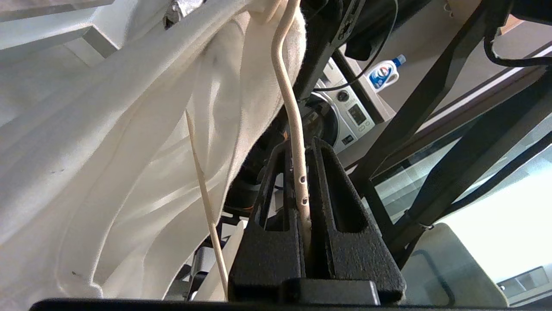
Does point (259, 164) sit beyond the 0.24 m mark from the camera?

Yes.

